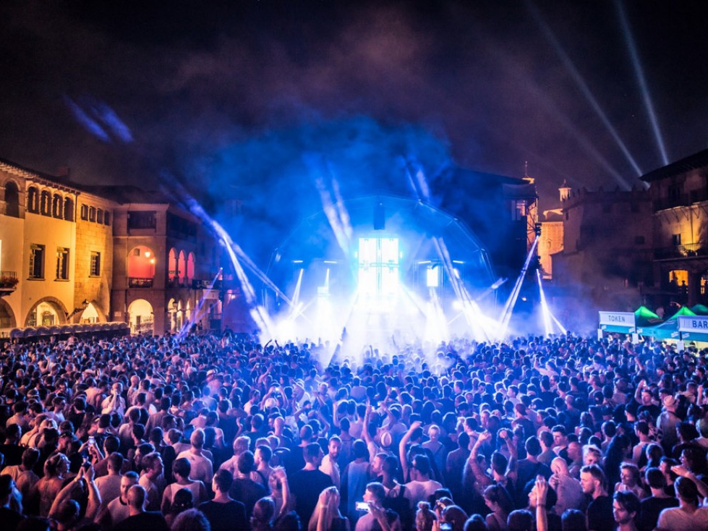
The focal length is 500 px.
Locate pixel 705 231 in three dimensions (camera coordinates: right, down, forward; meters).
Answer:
(24.63, -2.41, 34.76)

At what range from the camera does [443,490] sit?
4335 millimetres

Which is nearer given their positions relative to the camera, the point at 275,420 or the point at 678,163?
the point at 275,420

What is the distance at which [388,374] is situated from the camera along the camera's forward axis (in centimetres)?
1094

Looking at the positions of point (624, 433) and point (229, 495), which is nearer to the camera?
point (229, 495)

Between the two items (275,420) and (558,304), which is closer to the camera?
(275,420)

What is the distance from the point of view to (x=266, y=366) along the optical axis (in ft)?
38.5

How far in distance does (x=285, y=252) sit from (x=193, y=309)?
17262 mm

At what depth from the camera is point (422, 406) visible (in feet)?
23.6

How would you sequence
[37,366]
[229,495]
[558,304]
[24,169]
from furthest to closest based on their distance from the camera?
[558,304] > [24,169] > [37,366] > [229,495]

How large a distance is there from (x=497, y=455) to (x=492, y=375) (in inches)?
238

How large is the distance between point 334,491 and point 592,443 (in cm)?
314

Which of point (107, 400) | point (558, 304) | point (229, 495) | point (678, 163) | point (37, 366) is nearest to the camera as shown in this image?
point (229, 495)

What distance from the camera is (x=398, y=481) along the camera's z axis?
17.3 ft

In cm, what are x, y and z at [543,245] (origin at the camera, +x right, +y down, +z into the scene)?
(2438, -256, 6405)

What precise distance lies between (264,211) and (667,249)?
103 ft

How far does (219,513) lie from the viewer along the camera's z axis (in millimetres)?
4153

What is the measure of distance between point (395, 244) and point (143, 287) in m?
19.1

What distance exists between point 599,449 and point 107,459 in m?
4.98

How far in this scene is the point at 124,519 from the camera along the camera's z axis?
13.3 ft

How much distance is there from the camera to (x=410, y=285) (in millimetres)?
32773

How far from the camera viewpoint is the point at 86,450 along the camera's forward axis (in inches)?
224

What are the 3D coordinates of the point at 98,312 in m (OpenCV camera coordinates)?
(-17.72, 3.24, 34.92)
